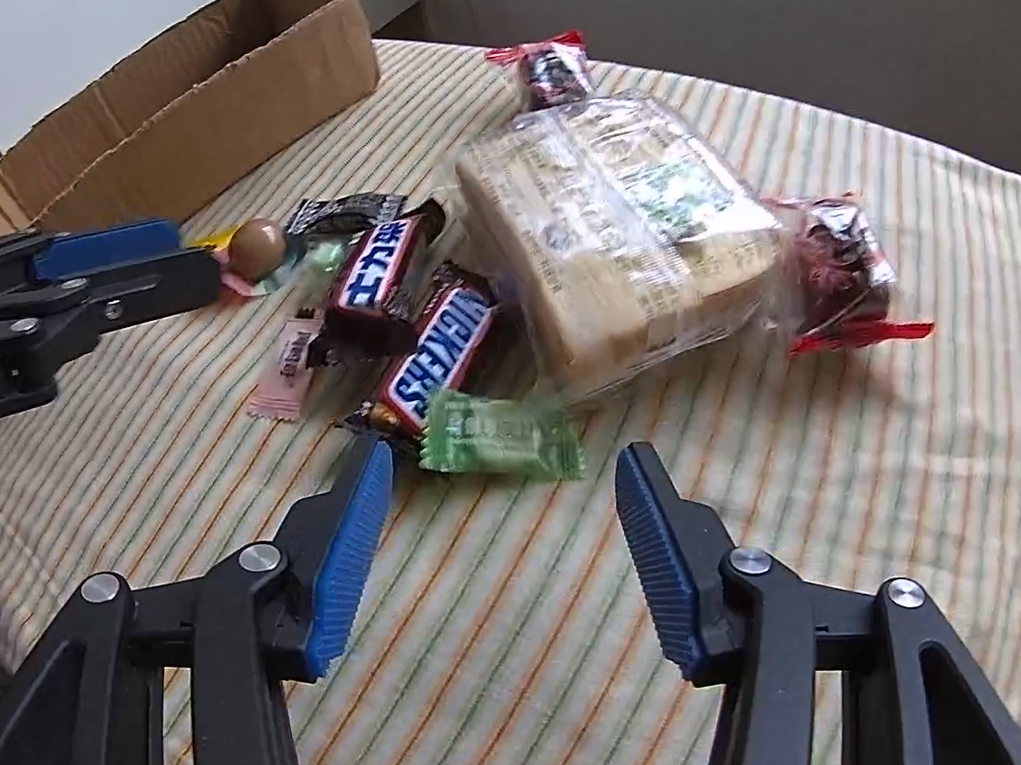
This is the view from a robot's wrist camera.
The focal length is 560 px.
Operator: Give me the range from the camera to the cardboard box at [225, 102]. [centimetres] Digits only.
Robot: 23.7
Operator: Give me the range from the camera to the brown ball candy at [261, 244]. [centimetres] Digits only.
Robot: 22.1
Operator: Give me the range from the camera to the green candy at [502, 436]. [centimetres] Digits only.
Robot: 15.6
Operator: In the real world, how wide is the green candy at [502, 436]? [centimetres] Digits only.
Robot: 2.2
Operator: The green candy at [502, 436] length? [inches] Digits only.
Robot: 1.9
